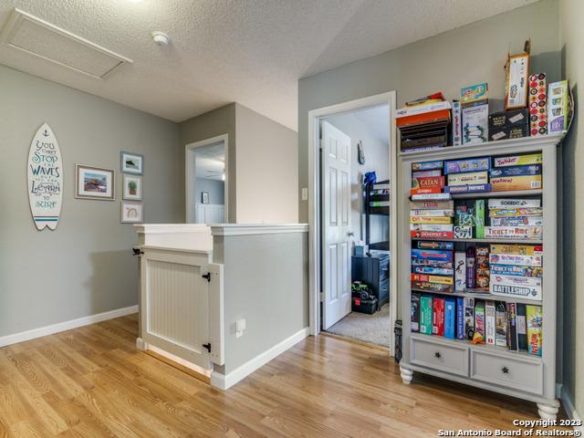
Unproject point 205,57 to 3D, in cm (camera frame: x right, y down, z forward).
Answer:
(-73, -135, 241)

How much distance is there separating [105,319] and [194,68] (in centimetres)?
279

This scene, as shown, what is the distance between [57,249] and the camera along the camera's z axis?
282cm

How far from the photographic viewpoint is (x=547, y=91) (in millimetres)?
1529

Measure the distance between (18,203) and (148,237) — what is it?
133cm

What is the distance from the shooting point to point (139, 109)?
139 inches

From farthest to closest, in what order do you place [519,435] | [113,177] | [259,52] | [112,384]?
[113,177], [259,52], [112,384], [519,435]

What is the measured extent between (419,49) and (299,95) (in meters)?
1.09

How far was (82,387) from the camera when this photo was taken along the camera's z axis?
6.04 feet

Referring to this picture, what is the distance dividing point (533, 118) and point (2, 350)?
13.7 feet

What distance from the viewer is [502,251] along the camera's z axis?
5.39ft

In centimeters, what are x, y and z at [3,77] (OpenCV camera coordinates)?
(-253, -124, 251)

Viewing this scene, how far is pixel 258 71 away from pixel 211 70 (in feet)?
1.42

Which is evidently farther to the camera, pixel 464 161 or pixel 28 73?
pixel 28 73

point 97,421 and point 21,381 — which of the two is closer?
point 97,421

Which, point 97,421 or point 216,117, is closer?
point 97,421

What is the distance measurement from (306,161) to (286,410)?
1.99 meters

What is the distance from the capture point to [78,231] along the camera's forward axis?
2971mm

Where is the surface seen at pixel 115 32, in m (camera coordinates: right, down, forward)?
(-1.27, -1.34, 2.06)

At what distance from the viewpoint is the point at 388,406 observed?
165 centimetres

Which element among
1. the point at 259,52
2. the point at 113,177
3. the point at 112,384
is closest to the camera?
the point at 112,384

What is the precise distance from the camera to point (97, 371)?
2.03 meters

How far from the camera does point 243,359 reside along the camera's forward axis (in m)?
1.97
